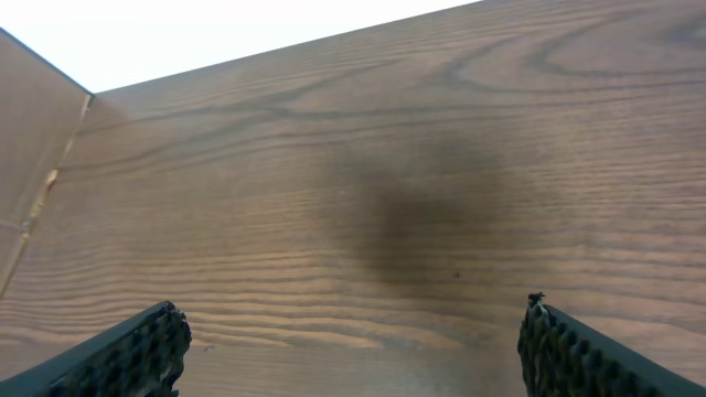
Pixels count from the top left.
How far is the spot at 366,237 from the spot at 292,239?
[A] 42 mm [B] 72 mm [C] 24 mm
[B]
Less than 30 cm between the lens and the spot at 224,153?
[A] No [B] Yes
[A]
